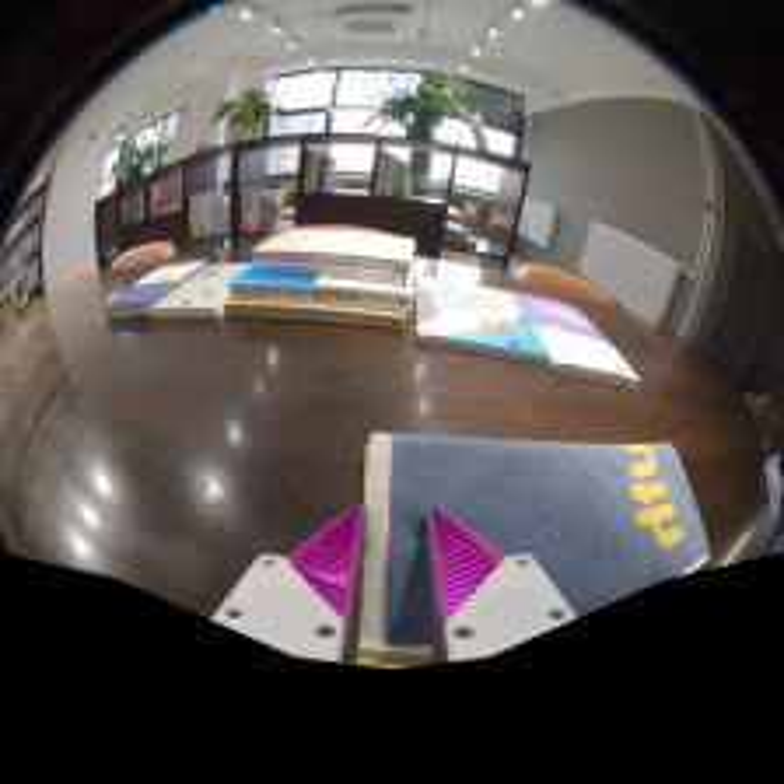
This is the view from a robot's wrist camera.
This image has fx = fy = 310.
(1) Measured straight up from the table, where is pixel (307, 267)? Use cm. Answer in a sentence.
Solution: It's 6.1 cm up.
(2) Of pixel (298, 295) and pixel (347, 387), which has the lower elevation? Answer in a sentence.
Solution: It's pixel (347, 387).
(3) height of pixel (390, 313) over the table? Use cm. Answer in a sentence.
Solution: It's 2.3 cm up.
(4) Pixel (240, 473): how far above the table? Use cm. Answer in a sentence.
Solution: Its height is 0.0 cm.
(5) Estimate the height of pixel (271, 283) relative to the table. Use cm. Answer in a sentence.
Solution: Its height is 5.0 cm.
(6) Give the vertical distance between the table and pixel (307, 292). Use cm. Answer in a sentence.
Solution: Its height is 3.9 cm.
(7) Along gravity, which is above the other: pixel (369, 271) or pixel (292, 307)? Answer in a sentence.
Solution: Pixel (369, 271) is higher.
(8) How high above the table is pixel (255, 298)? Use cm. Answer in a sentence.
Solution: It's 2.7 cm up.
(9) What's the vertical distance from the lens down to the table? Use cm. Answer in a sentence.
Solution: It's 19.5 cm up.
